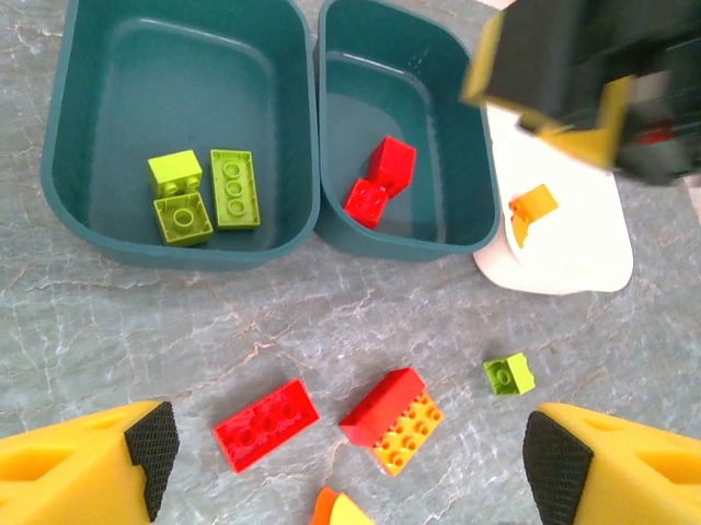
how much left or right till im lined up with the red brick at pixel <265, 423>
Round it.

left: 6 cm

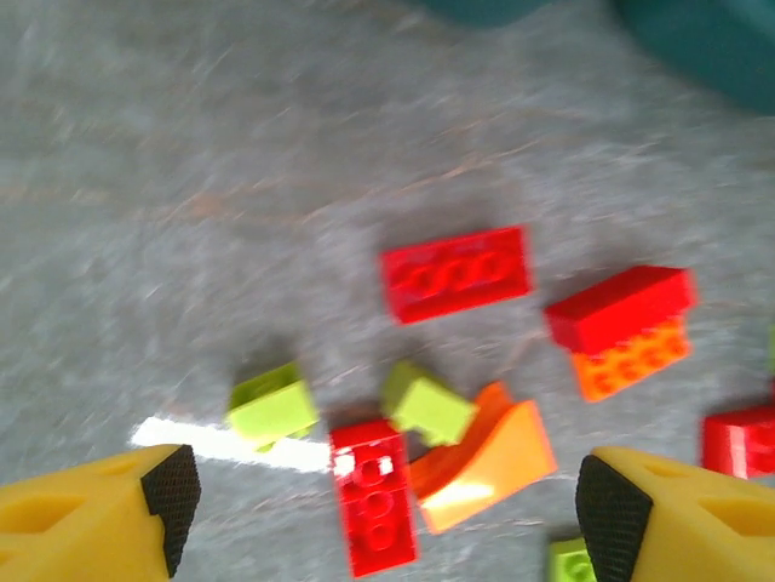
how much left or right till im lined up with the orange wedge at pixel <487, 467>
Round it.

right: 4 cm

